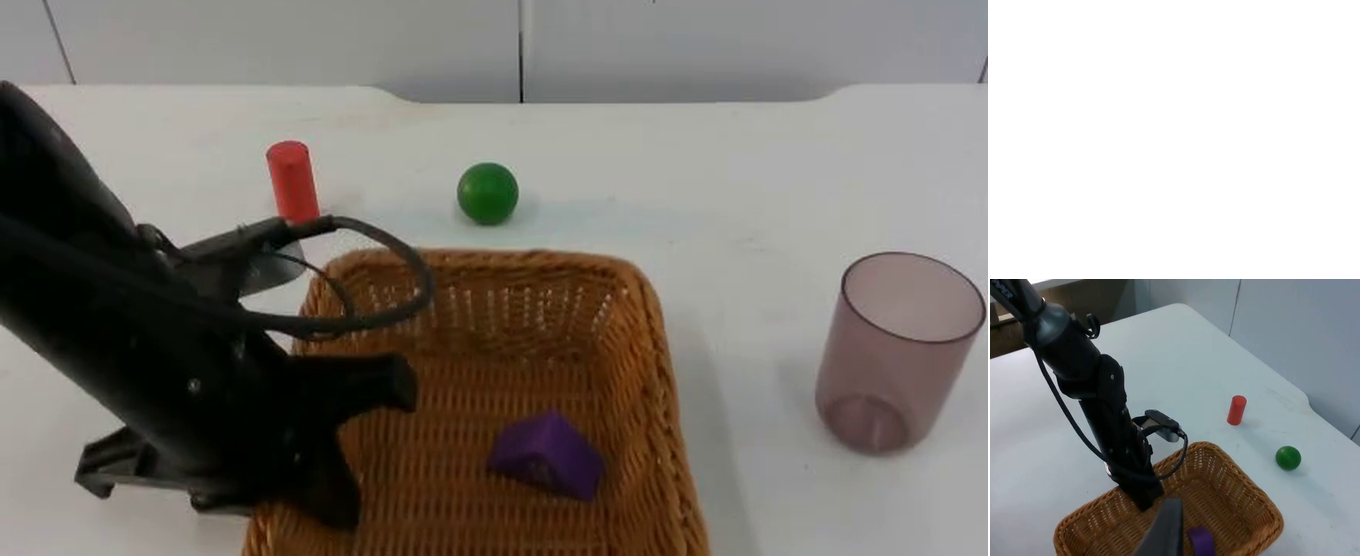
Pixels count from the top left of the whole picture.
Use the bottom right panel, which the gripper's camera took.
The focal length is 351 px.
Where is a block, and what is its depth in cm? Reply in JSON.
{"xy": [1202, 541], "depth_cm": 51.9}
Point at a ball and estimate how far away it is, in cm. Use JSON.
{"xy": [1289, 457], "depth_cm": 64.5}
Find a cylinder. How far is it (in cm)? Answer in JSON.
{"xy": [1237, 409], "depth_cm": 70.8}
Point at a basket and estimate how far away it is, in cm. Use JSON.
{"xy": [1221, 498], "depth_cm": 60.6}
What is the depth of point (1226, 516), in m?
0.585
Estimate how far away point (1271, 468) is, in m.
0.671
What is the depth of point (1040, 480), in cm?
61.7
